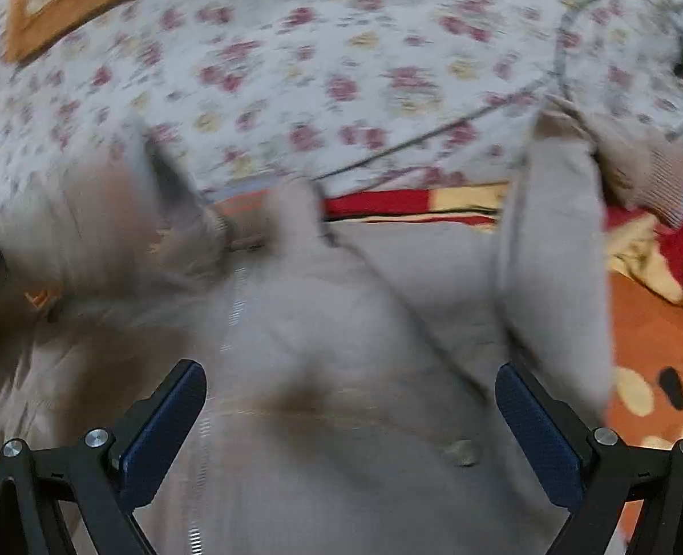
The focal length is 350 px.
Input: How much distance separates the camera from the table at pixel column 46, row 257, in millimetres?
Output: I'd need a view that shows the table, and this one doesn't.
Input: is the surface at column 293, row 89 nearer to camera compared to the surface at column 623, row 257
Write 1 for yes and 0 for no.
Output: 0
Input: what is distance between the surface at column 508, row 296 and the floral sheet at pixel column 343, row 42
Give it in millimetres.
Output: Best guess: 278 mm.
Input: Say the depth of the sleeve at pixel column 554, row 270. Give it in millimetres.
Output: It's about 167 mm away.
